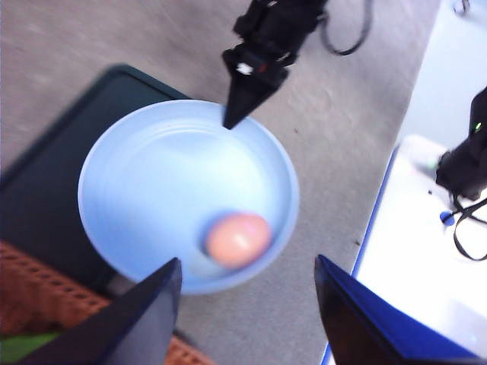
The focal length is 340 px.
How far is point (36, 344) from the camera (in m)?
0.282
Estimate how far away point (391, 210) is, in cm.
44.1
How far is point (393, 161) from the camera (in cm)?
47.9
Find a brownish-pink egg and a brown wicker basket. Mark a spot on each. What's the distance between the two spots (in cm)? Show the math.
Brownish-pink egg: pixel (239, 237), depth ≈ 30.8 cm
Brown wicker basket: pixel (41, 300), depth ≈ 30.5 cm
Difference in the image plane ≈ 18.2 cm
Depth difference = 30.8 - 30.5 = 0.3 cm
Straight-line distance = √(difference in the image plane² + depth difference²) = √(18.2² + 0.3²) = 18.2 cm
